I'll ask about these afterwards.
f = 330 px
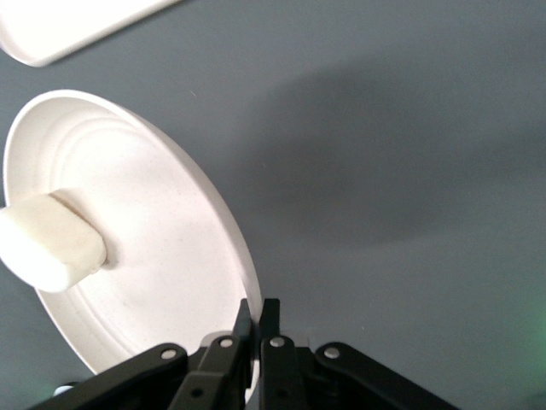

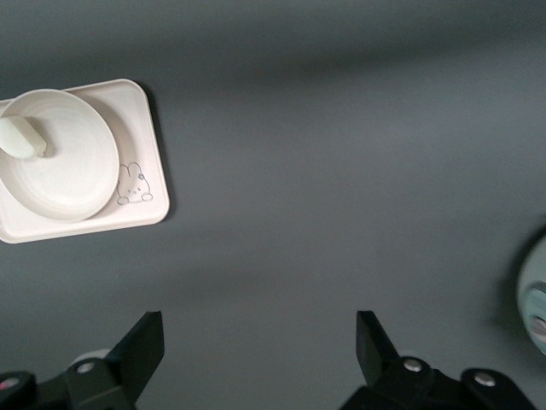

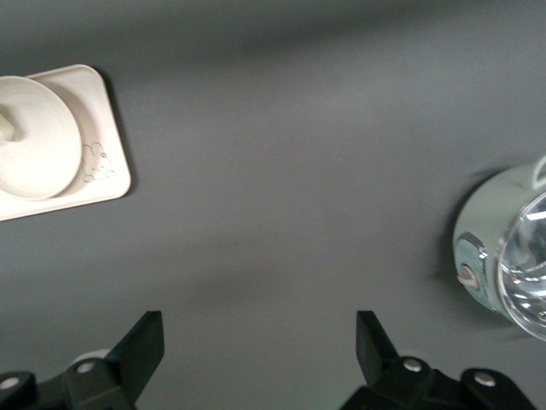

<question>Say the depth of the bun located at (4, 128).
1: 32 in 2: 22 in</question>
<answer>2: 22 in</answer>
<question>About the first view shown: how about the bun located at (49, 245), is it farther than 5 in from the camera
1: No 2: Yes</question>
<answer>2: Yes</answer>
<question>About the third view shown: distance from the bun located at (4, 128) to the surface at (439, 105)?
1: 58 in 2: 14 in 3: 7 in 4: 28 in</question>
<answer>4: 28 in</answer>
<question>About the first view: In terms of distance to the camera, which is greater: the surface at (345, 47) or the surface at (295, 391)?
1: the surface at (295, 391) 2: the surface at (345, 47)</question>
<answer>2: the surface at (345, 47)</answer>
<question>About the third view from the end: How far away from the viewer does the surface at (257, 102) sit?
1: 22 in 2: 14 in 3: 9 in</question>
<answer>2: 14 in</answer>
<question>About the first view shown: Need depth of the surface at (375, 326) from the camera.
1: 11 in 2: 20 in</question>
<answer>2: 20 in</answer>
